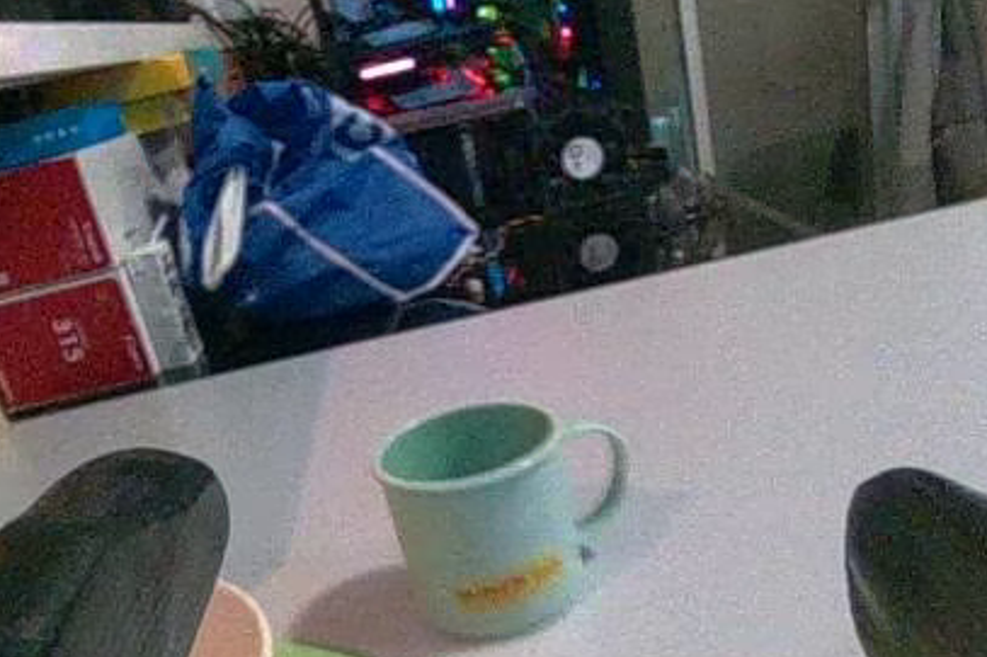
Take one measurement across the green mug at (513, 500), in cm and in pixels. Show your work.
True size: about 10.0 cm
Edge pixels: (480, 403), (554, 619)
Size in pixels = sqrt((554 - 480)^2 + (619 - 403)^2) = 228 px
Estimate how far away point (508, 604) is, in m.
0.402
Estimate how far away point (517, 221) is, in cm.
113.8
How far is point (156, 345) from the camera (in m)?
0.893
